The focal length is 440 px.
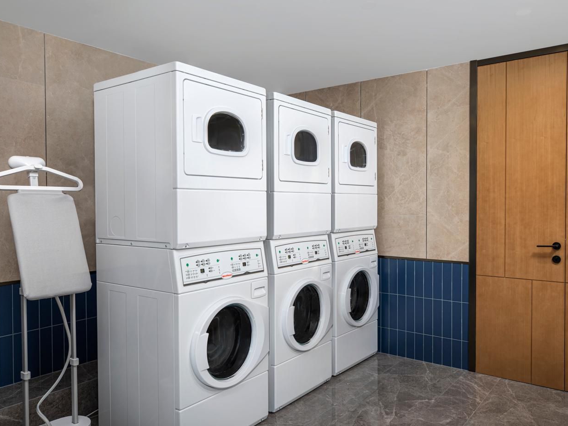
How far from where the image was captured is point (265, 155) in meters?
2.56

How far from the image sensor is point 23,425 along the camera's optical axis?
79.2 inches

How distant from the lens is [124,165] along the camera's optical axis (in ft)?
7.62

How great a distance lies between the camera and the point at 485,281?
3.33 m

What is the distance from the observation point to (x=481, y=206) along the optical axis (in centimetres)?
334

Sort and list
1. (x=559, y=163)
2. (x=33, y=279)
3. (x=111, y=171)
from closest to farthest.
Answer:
(x=33, y=279)
(x=111, y=171)
(x=559, y=163)

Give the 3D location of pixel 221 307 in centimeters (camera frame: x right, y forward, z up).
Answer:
(-32, 225, -49)

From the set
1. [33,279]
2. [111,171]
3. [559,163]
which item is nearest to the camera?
[33,279]

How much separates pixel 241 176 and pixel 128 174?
0.59 metres

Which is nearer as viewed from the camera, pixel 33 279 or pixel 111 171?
pixel 33 279

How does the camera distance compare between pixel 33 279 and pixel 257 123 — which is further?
pixel 257 123

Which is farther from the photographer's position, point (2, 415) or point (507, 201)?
point (507, 201)

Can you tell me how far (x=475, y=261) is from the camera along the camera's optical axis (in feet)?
11.1

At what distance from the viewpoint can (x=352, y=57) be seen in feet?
10.8

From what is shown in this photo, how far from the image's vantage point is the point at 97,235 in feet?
8.23

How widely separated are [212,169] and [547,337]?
8.67 ft

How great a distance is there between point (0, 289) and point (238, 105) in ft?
5.78

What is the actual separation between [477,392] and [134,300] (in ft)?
7.86

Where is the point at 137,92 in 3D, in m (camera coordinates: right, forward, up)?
(-0.75, 2.25, 0.62)

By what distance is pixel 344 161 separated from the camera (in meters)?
3.30

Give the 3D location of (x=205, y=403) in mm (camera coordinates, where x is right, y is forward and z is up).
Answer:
(-398, 2206, -968)

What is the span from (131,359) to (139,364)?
74mm

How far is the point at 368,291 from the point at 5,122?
2.83 metres
